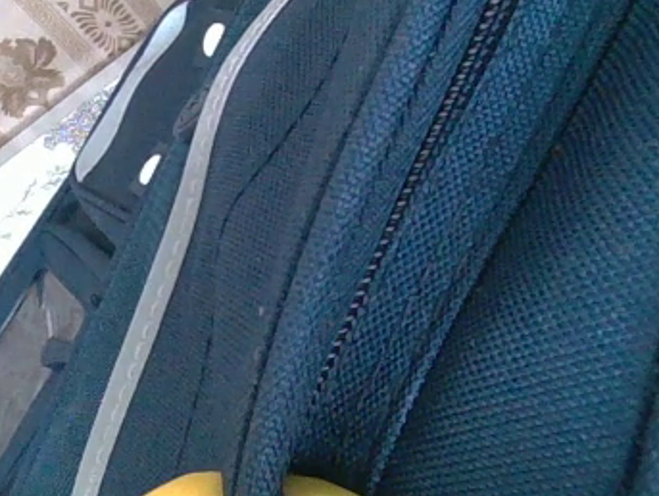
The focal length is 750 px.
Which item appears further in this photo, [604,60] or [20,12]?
[20,12]

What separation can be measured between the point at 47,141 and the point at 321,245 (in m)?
0.439

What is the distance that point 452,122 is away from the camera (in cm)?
9.0

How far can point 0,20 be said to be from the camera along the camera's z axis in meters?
0.435

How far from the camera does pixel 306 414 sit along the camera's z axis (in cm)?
8.5

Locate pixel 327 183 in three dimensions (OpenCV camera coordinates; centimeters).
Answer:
(0.0, -0.8, 8.9)

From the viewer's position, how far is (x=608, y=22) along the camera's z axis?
96mm

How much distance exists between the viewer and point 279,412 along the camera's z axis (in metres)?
0.083

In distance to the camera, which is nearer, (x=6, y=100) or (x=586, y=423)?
(x=586, y=423)

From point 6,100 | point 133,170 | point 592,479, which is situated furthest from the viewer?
point 6,100

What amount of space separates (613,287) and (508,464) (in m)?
0.022

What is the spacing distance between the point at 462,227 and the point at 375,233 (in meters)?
0.011

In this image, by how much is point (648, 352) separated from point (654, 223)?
14 mm

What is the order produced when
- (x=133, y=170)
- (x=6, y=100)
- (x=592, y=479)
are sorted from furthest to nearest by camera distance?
(x=6, y=100)
(x=133, y=170)
(x=592, y=479)

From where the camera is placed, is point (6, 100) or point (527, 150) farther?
point (6, 100)

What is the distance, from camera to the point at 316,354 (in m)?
0.085

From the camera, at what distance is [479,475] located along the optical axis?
3.35 inches

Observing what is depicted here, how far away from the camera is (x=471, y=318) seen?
91 mm

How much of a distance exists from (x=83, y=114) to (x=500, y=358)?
44.0 centimetres

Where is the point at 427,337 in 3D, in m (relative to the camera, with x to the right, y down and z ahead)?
(0.011, 0.011, 0.091)

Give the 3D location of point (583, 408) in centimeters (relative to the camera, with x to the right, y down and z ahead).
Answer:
(2.6, 1.7, 8.2)

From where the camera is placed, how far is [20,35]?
450mm

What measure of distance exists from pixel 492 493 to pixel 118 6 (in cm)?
45.9
